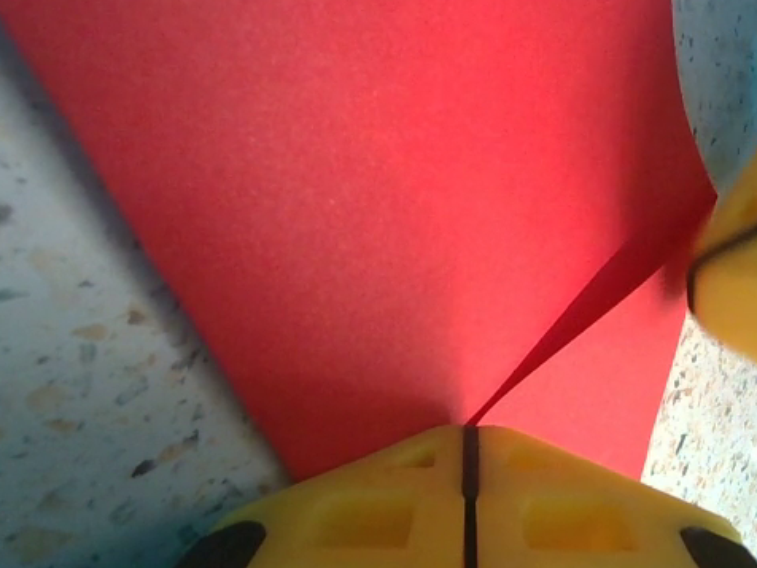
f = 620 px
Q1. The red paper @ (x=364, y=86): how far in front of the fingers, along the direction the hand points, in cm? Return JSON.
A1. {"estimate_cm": 0.5}

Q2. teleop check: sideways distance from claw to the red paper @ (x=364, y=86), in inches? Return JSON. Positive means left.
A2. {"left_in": 0.5}

